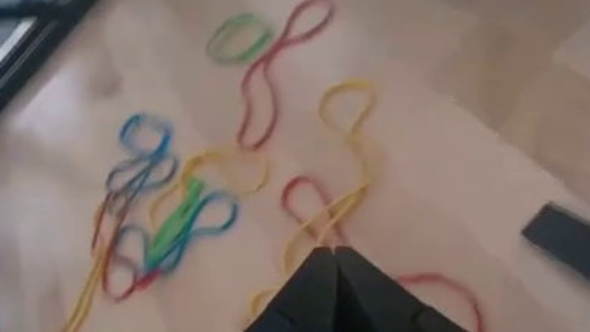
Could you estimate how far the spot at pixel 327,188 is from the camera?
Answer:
Roughly 28.9 centimeters from the viewpoint.
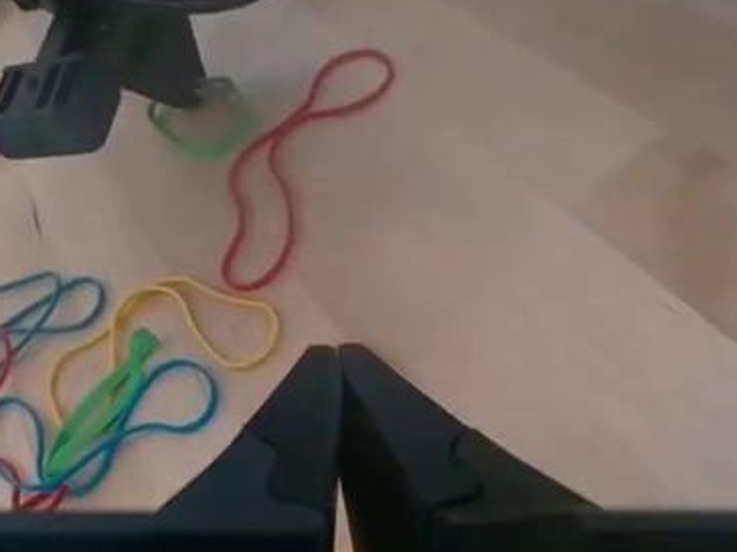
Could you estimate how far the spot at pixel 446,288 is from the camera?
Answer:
Roughly 25.1 centimeters from the viewpoint.
